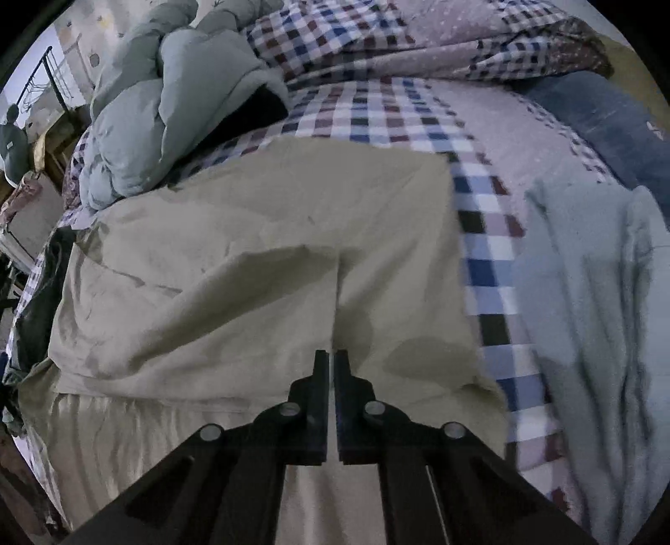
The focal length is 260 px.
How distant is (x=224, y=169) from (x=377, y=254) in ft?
0.762

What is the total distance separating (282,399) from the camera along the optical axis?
0.145m

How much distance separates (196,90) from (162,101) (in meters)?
0.049

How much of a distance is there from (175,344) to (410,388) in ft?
0.543

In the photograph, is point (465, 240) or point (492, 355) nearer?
point (492, 355)

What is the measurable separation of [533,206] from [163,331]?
0.293 meters

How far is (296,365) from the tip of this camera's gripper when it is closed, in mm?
31

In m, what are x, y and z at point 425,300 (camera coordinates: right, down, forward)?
(0.062, 0.006, 0.159)

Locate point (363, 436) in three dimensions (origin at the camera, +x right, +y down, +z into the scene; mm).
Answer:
(10, 44, 69)

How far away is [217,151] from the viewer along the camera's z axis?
0.329 meters

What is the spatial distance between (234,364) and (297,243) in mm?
103

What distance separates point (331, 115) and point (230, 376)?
358 mm

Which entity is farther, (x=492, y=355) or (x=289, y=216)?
(x=289, y=216)

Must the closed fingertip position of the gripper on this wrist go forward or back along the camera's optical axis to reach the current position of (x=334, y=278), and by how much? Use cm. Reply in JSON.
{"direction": "forward", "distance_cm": 4.9}

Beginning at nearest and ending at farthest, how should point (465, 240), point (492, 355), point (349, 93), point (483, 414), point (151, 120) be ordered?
point (483, 414) < point (492, 355) < point (465, 240) < point (151, 120) < point (349, 93)

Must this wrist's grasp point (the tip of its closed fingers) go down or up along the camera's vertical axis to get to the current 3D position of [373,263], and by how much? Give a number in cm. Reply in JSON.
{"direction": "up", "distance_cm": 5.6}

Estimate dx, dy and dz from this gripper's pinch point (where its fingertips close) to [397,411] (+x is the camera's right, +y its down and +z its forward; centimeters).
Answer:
(2.1, 0.3, -5.3)

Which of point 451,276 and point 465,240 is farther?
point 465,240

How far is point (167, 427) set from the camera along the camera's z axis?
0.463 ft

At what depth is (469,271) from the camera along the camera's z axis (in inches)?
6.98

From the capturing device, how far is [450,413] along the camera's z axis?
0.125 m

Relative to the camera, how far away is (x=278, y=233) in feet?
0.692

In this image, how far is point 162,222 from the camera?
263 mm

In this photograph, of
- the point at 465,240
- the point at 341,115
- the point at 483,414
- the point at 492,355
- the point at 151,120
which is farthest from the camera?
the point at 341,115

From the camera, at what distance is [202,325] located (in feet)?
0.550

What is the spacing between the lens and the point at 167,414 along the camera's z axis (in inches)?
5.81

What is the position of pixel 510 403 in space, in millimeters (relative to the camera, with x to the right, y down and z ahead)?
(119, 74, 127)
